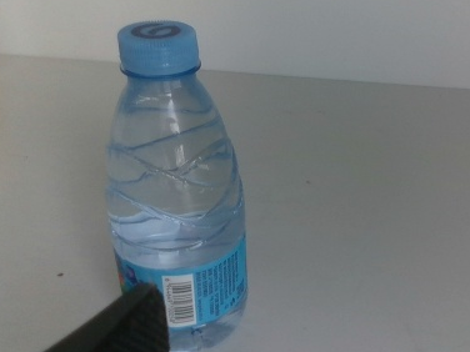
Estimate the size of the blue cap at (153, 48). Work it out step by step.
True span ~ 2.9 cm
Opposite edges: (120, 52), (196, 44)
Apparent span = sqrt((196 - 120)**2 + (52 - 44)**2) = 76 px
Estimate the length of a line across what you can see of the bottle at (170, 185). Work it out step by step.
True span ~ 6.0 cm
Opposite edges: (106, 194), (239, 177)
Apparent span = sqrt((239 - 106)**2 + (194 - 177)**2) = 134 px
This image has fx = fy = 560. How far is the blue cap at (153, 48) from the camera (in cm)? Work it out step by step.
Depth = focal length * true span / apparent span = 560 * 2.9 / 76 = 21.4 cm
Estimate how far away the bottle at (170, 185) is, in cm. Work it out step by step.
Depth = focal length * true span / apparent span = 560 * 6.0 / 134 = 25.1 cm
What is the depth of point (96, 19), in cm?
62.0
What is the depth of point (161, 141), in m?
0.233
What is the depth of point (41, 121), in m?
0.523
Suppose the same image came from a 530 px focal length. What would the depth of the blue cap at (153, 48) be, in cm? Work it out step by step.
Depth = focal length * true span / apparent span = 530 * 2.9 / 76 = 20.2 cm
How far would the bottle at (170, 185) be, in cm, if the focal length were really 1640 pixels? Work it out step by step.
Depth = focal length * true span / apparent span = 1640 * 6.0 / 134 = 73.4 cm
